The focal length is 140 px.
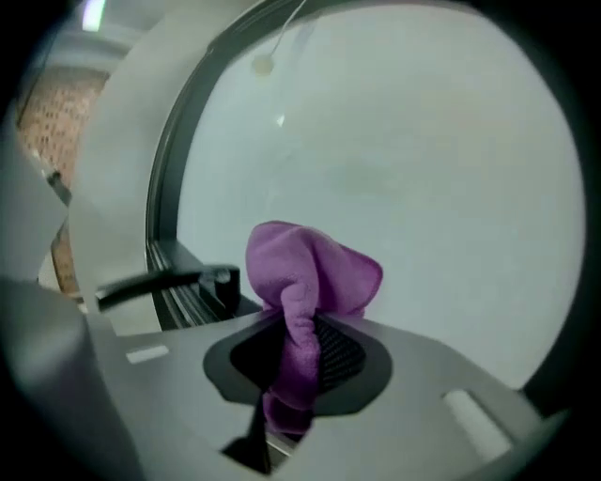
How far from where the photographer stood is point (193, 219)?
30.0cm

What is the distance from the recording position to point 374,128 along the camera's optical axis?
0.117 m

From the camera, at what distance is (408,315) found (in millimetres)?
107

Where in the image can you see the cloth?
(311, 273)

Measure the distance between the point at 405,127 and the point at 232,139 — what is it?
0.284 m

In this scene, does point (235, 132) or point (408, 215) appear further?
point (235, 132)

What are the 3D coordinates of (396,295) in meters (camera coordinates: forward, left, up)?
(0.114, -0.090, -0.054)

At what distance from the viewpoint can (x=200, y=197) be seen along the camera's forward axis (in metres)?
0.283

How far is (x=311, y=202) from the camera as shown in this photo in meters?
0.155

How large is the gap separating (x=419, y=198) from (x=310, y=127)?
0.150 m

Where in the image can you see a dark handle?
[173,279]

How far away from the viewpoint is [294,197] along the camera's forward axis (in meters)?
0.166

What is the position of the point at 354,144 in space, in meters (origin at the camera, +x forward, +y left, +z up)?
(0.129, -0.056, 0.100)

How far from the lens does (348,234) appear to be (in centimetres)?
13.6

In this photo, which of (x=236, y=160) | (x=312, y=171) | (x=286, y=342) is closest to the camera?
(x=286, y=342)

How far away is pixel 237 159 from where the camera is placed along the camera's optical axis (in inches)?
8.64

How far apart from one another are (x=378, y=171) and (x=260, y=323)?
0.159 m

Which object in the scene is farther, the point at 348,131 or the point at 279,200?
the point at 279,200

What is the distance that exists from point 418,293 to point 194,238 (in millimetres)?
419
